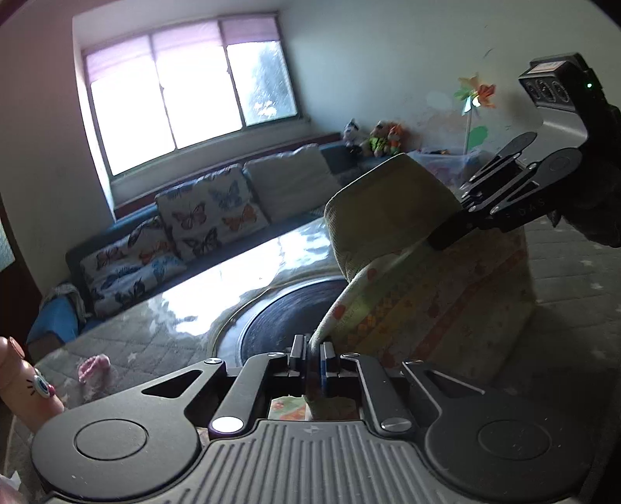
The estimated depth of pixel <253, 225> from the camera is 1.782 m.
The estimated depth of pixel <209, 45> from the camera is 2.014 m.
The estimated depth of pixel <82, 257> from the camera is 1.357 m.
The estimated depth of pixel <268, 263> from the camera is 0.510 m.
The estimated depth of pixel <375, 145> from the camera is 2.049 m.
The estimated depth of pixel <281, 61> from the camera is 2.484 m.
